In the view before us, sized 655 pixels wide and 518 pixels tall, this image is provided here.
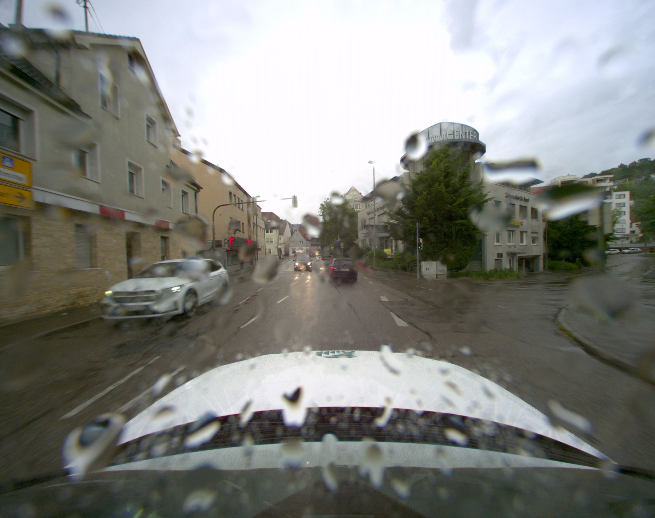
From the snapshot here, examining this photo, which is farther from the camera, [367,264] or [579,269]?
[579,269]

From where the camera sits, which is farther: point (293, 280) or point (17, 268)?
point (293, 280)

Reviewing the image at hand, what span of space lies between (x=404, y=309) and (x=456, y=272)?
18.9m

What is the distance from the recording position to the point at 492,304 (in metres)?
8.79

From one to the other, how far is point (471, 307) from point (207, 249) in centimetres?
2208

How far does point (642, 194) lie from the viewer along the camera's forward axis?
9559mm

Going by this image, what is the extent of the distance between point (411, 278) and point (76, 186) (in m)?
18.2

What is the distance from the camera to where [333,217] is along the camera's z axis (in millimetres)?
51298

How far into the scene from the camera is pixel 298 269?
85.4ft

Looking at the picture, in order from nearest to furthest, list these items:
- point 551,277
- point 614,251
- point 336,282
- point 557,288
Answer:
point 336,282 → point 557,288 → point 551,277 → point 614,251

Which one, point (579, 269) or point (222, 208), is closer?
point (222, 208)

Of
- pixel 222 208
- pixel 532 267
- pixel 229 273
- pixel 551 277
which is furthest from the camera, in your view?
pixel 532 267

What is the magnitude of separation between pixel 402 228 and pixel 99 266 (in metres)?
19.6

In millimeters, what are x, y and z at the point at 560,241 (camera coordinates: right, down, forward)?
(33563, -2271, 35954)

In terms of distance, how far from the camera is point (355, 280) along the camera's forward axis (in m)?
14.6

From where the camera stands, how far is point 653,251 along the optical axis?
9.90 metres

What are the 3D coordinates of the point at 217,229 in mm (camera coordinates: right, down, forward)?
(-10822, -2574, 23105)

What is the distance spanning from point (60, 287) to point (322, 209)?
48.3 metres

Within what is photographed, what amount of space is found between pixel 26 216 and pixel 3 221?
157 cm

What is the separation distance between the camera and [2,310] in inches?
235

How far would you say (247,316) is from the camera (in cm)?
643

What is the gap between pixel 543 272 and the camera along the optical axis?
33361 millimetres

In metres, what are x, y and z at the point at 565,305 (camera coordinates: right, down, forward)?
(9.04, 1.83, 9.48)
